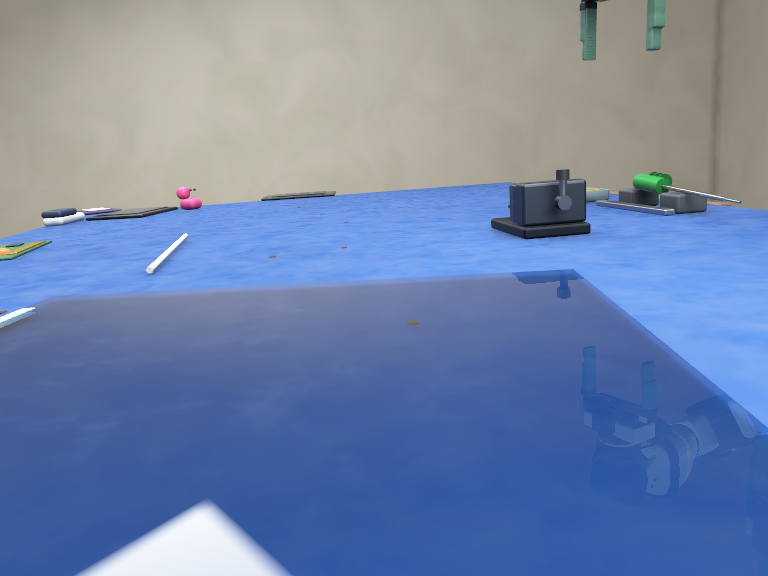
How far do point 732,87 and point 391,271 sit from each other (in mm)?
3804

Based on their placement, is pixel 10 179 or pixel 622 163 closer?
pixel 10 179

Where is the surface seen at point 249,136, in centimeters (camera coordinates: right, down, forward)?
(-72.5, -81.7, 351.6)

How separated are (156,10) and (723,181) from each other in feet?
10.881

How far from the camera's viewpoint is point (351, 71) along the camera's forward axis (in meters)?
3.528

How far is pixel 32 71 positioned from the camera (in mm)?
3301

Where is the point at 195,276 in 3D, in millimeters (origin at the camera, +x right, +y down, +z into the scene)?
(-208, -13, 721)

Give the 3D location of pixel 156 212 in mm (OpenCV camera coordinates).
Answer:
(-587, -195, 1684)

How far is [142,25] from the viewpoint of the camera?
10.938 ft

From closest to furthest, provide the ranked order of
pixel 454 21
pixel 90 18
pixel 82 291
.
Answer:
1. pixel 82 291
2. pixel 90 18
3. pixel 454 21

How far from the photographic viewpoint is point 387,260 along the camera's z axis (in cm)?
74.0

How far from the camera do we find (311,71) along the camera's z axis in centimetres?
349.8

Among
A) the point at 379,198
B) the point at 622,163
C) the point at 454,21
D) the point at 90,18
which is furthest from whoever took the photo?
the point at 622,163

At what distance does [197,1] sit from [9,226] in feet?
5.023

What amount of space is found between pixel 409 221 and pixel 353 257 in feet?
1.200

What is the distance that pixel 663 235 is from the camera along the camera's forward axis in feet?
2.578

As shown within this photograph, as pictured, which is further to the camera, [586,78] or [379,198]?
[586,78]

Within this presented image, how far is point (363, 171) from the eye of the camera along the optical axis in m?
3.641

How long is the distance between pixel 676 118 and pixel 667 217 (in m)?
3.308

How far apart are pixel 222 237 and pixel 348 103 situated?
8.691ft

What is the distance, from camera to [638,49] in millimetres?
3736

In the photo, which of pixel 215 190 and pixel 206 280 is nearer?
pixel 206 280

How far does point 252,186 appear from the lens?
11.708 feet
